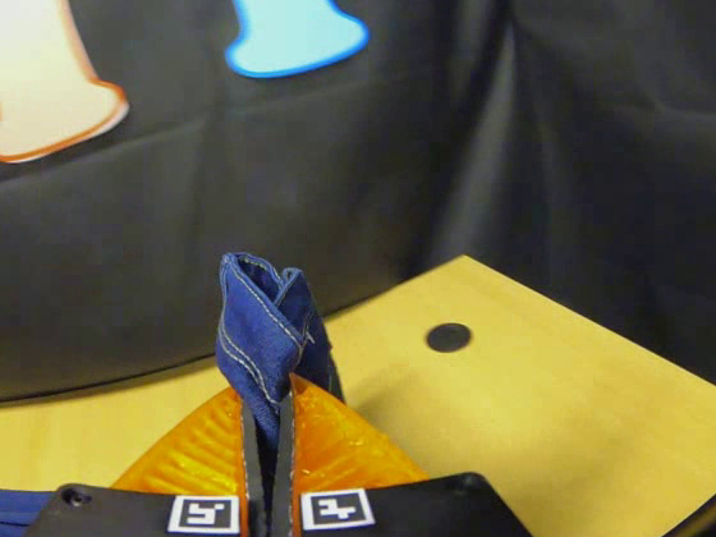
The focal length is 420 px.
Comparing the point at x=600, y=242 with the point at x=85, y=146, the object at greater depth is the point at x=600, y=242.
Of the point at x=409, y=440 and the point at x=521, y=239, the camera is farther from the point at x=521, y=239.
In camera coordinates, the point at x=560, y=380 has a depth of 359 mm.
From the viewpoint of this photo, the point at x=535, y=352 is 405 mm away.
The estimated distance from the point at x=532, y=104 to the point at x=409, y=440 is 542 mm.
